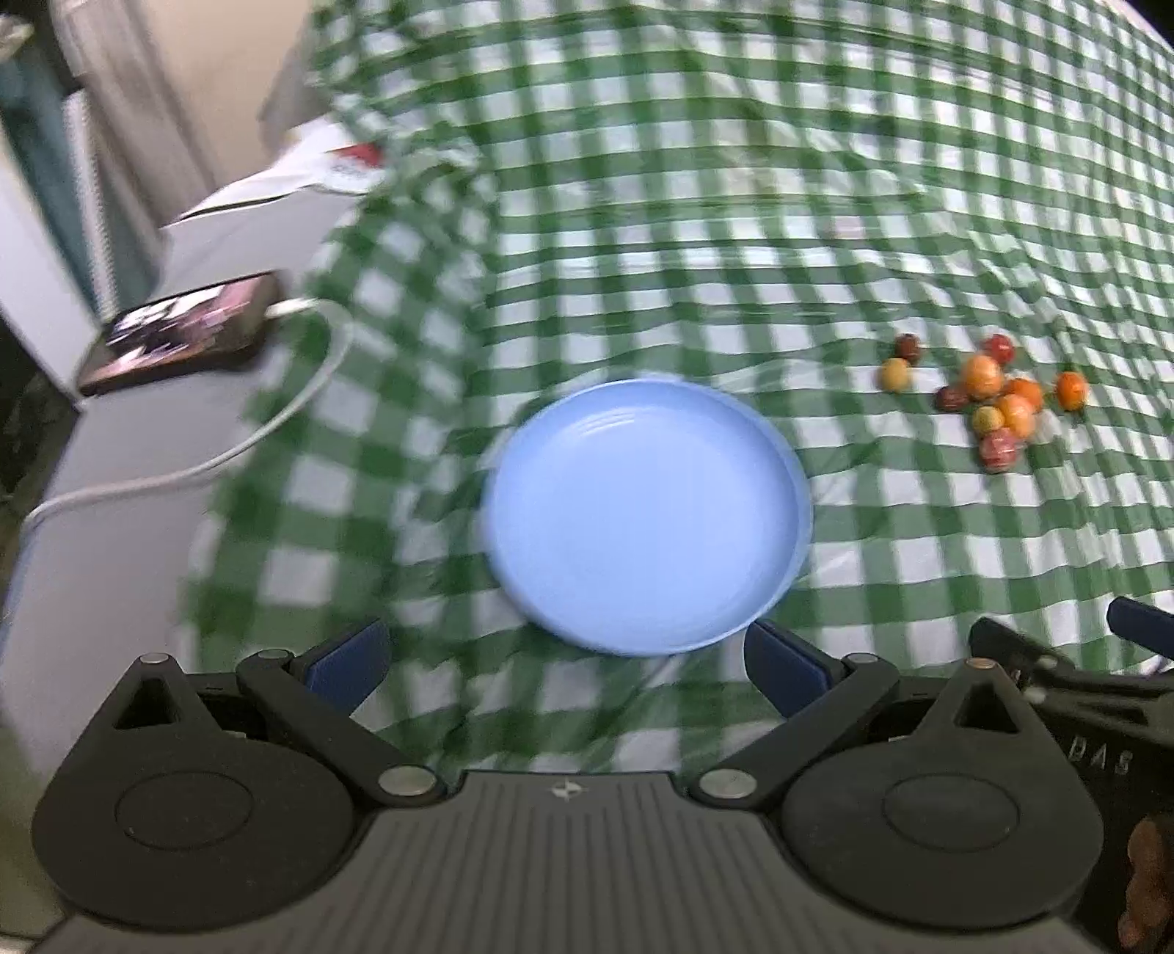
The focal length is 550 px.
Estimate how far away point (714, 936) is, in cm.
3.6
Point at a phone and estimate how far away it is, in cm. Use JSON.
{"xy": [184, 335], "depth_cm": 25.8}
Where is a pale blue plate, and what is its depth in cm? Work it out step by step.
Location: (646, 514)
Opposite edges: (486, 553), (806, 482)
Size in the image = sqrt((806 - 486)^2 + (553 - 482)^2) = 328 px
Physical size ≈ 20.4 cm
Distance from the camera = focal length * physical size / size in the image = 550 * 20.4 / 328 = 34.2 cm
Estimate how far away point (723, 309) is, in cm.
45.8
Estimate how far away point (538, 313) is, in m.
0.475
